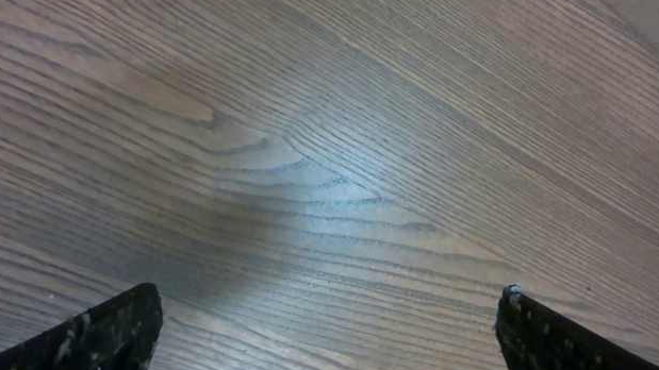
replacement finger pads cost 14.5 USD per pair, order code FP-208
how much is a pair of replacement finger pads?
A pair of replacement finger pads costs 14.5 USD.
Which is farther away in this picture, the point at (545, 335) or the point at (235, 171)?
The point at (235, 171)
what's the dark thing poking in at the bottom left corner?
a black gripper finger
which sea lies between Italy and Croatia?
The Adriatic Sea lies between Italy and Croatia.
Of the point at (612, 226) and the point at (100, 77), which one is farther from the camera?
The point at (612, 226)
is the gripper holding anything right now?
No, the gripper is open with nothing between its fingers.
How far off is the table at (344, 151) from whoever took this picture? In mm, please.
252 millimetres
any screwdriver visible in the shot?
no, no screwdriver
